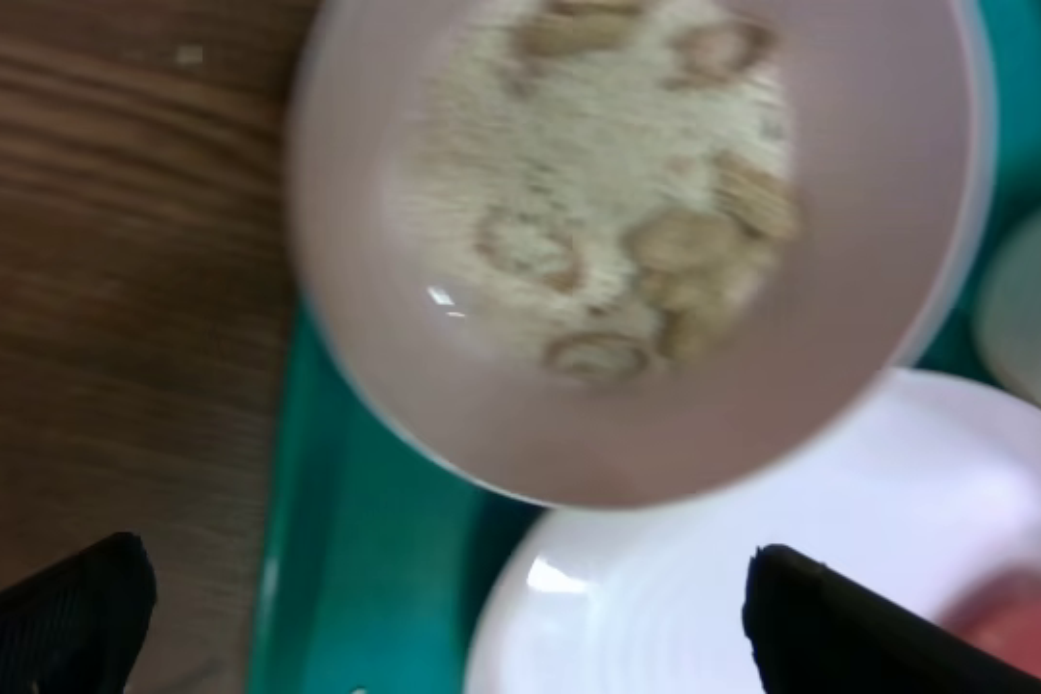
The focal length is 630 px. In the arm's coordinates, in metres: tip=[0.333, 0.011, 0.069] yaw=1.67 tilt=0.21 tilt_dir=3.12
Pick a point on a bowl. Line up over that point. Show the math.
Bowl: pixel (639, 444)
Where the gripper would land: (440, 407)
Error right in the picture ≈ 0.044 m
Error up in the picture ≈ 0.002 m
Picture right, in the arm's axes = (cos(yaw), sin(yaw)) = (cos(1.67), sin(1.67)) = (-0.099, 0.995)
Picture up, in the arm's axes = (-sin(yaw), cos(yaw)) = (-0.995, -0.099)
Move = error right × picture right + error up × picture up = 0.044 × (-0.099, 0.995) + 0.002 × (-0.995, -0.099) = (-0.006, 0.044) m
New position = tip + move = (0.333, 0.011) + (-0.006, 0.044) = (0.327, 0.055) m
Distance to move = √((-0.006)² + 0.044²) = 0.044 m
Already lined up (within 0.02 m)? 0.044 ≥ 0.02, so no
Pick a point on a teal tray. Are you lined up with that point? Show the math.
Teal tray: pixel (392, 540)
Where the gripper would land: (440, 407)
Error right in the picture ≈ -0.013 m
Error up in the picture ≈ -0.040 m
Picture right, in the arm's axes = (cos(yaw), sin(yaw)) = (cos(1.67), sin(1.67)) = (-0.099, 0.995)
Picture up, in the arm's axes = (-sin(yaw), cos(yaw)) = (-0.995, -0.099)
Move = error right × picture right + error up × picture up = -0.013 × (-0.099, 0.995) + (-0.040) × (-0.995, -0.099) = (0.041, -0.009) m
New position = tip + move = (0.333, 0.011) + (0.041, -0.009) = (0.374, 0.002) m
Distance to move = √(0.041² + (-0.009)²) = 0.042 m
Lined up (within 0.02 m)? 0.042 ≥ 0.02, so no
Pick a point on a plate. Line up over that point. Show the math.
Plate: pixel (918, 500)
Where the gripper would land: (440, 407)
Error right in the picture ≈ 0.136 m
Error up in the picture ≈ -0.027 m
Picture right, in the arm's axes = (cos(yaw), sin(yaw)) = (cos(1.67), sin(1.67)) = (-0.099, 0.995)
Picture up, in the arm's axes = (-sin(yaw), cos(yaw)) = (-0.995, -0.099)
Move = error right × picture right + error up × picture up = 0.136 × (-0.099, 0.995) + (-0.027) × (-0.995, -0.099) = (0.013, 0.138) m
New position = tip + move = (0.333, 0.011) + (0.013, 0.138) = (0.346, 0.149) m
Distance to move = √(0.013² + 0.138²) = 0.139 m
Already lined up (within 0.02 m)? 0.139 ≥ 0.02, so no
